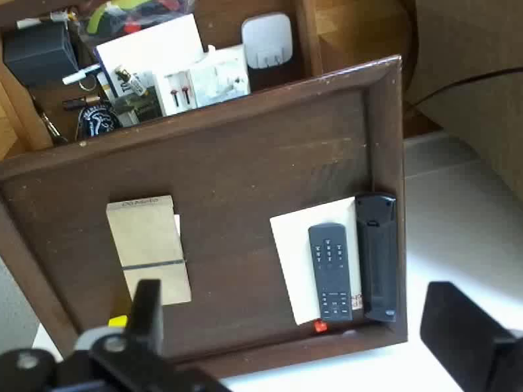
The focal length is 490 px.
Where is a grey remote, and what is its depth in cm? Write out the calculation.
Position in the image: (328, 237)
Opposite edges: (315, 274), (349, 270)
Size in the image = sqrt((349 - 315)^2 + (274 - 270)^2) = 34 px
True size ≈ 4.4 cm
Depth = focal length * true size / size in the image = 490 * 4.4 / 34 = 63.4 cm
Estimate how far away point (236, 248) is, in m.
0.652
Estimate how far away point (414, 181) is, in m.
1.049
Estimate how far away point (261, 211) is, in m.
0.619
